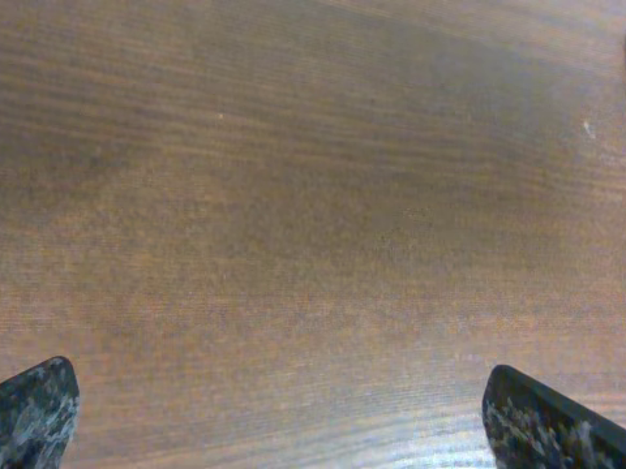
> In this picture, how far from the camera is the point at 235,284? (Unit: metres) No need to be exact. Digits only.
0.20
> What's the depth to the point at 76,141? (Unit: metres) No need to be exact. Digits only.
0.19
> I'd like the distance from the camera to the point at 614,250. (Unit: metres) No need to be exact. Digits only.
0.31
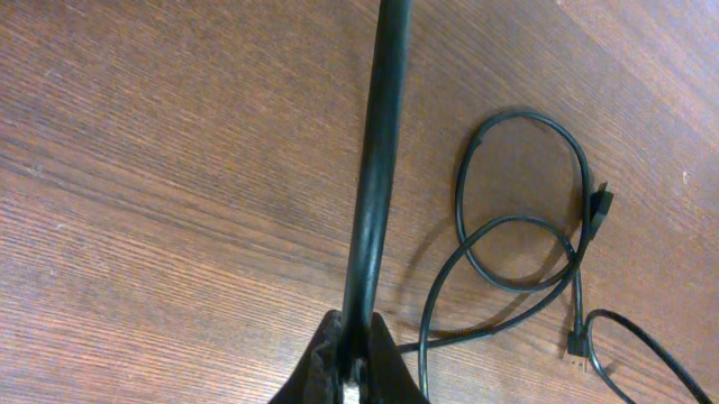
> In this picture, how far from the camera is the point at 106,47? (Unit: metres) No need to be exact. Digits only.
0.18
> What's the depth to the point at 30,37? (Unit: metres) No need to be exact. Digits only.
0.17
> I'd like the distance from the camera to the point at 616,107. (Unit: metres) No need to be exact. Digits only.
0.33
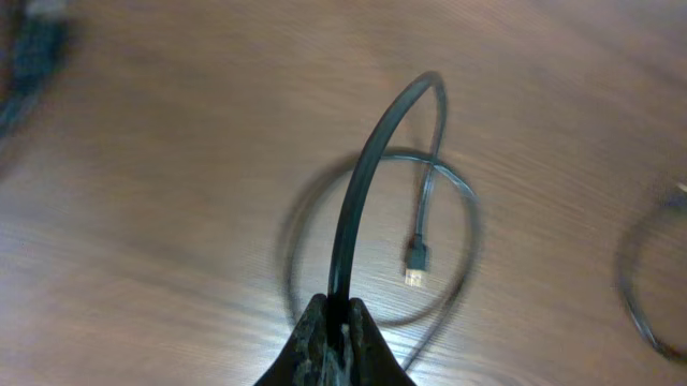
> In this picture, how far from the camera is the point at 658,166? (Unit: metres) No need to be exact. Digits only.
0.32
> What's the depth to the point at 108,79? (Unit: metres) No need to be exact. Digits only.
0.21
> I'd like the distance from the camera to the point at 529,65. (Unit: metres) No need to be exact. Digits only.
0.27
